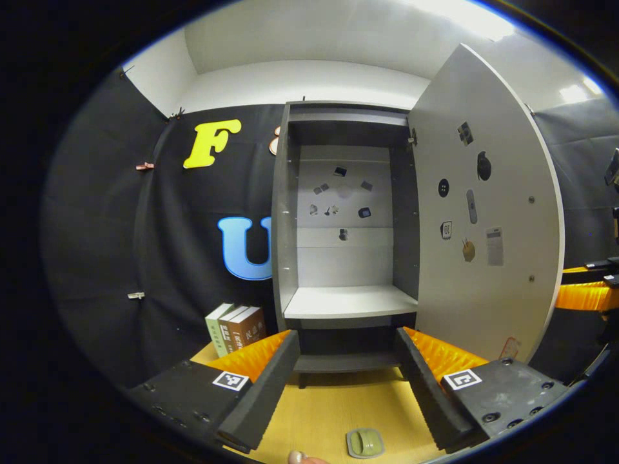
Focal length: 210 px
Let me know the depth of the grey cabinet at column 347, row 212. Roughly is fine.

~75 centimetres

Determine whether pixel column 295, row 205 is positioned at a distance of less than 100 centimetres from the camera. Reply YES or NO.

YES

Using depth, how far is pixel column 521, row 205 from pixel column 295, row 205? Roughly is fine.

~67 centimetres

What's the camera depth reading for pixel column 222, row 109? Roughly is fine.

~96 centimetres

